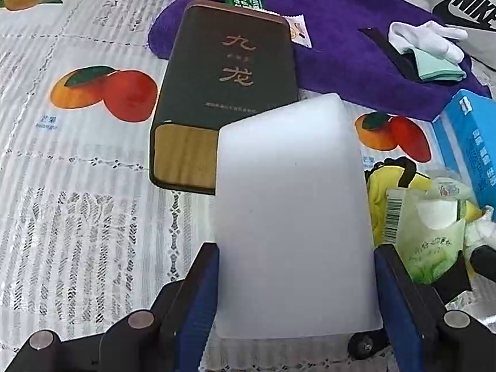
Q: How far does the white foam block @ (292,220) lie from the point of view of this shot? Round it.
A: The scene depth at the white foam block @ (292,220) is 11 centimeters.
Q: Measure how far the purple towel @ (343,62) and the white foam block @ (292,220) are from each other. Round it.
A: The distance of the purple towel @ (343,62) from the white foam block @ (292,220) is about 21 centimeters.
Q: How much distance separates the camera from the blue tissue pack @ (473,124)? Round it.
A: Seen from the camera, the blue tissue pack @ (473,124) lies at a depth of 28 centimeters.
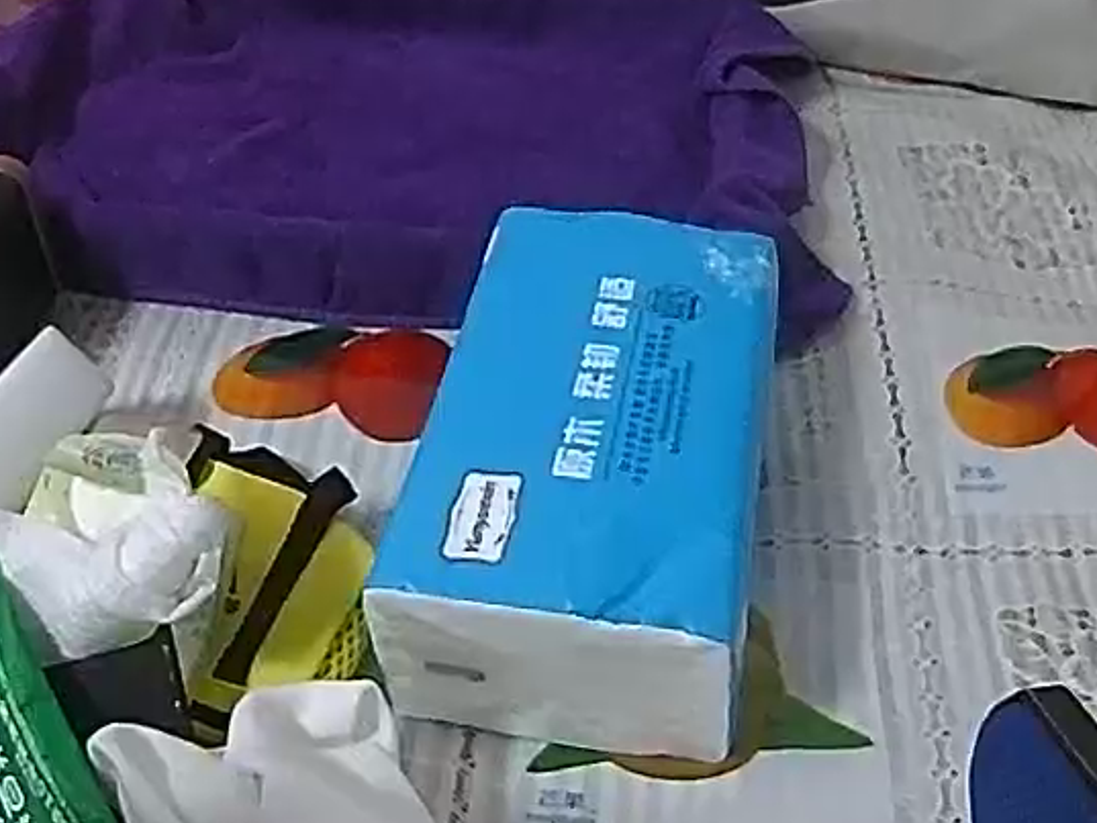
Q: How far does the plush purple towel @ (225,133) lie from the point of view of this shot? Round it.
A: The scene depth at the plush purple towel @ (225,133) is 55 centimeters.
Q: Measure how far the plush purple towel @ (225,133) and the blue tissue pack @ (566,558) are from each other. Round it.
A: The distance of the plush purple towel @ (225,133) from the blue tissue pack @ (566,558) is about 32 centimeters.
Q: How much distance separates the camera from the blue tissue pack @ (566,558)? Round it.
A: Seen from the camera, the blue tissue pack @ (566,558) lies at a depth of 29 centimeters.
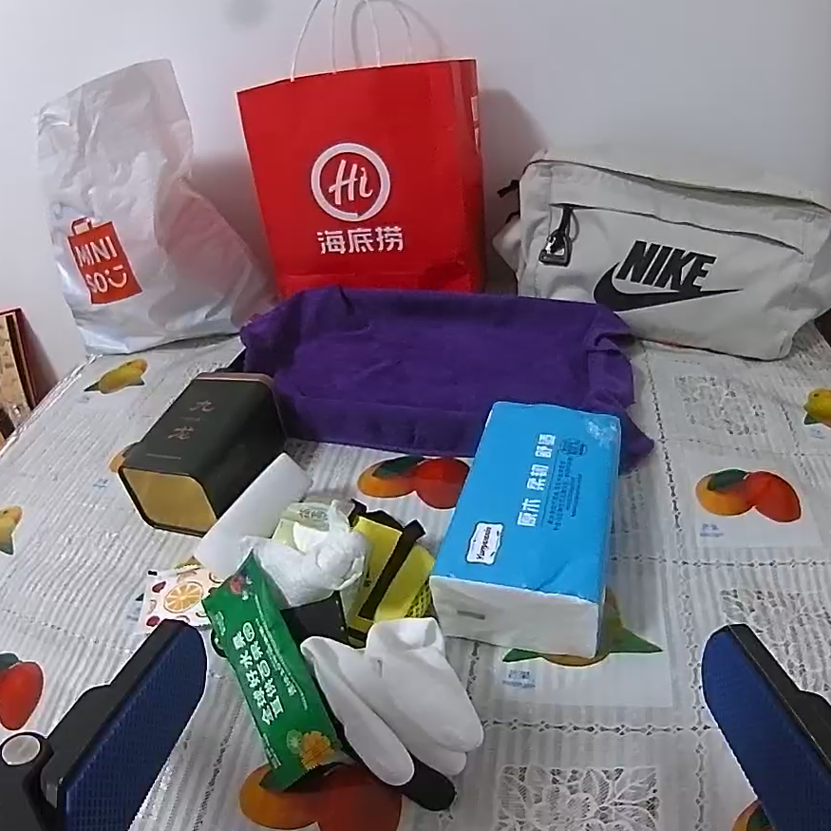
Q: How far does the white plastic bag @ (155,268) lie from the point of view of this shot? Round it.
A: The scene depth at the white plastic bag @ (155,268) is 53 centimeters.
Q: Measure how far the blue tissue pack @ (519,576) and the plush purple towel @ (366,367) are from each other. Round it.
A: The distance of the blue tissue pack @ (519,576) from the plush purple towel @ (366,367) is about 32 centimeters.
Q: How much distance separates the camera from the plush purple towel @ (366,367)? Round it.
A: Seen from the camera, the plush purple towel @ (366,367) lies at a depth of 55 centimeters.
